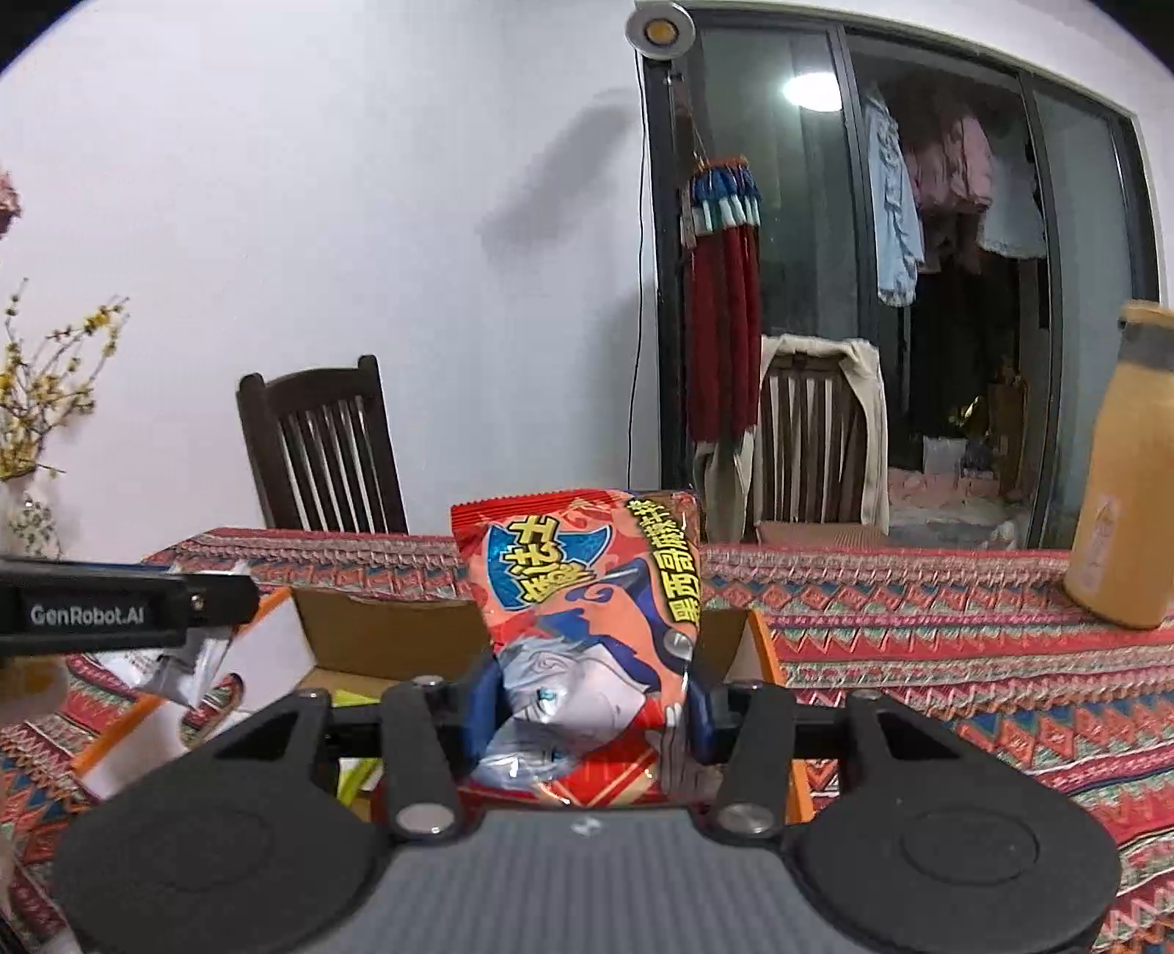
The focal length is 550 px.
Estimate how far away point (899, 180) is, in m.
1.81
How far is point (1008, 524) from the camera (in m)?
2.04
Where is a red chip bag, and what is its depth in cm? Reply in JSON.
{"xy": [585, 584], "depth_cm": 15.2}
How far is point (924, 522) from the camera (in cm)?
265.1
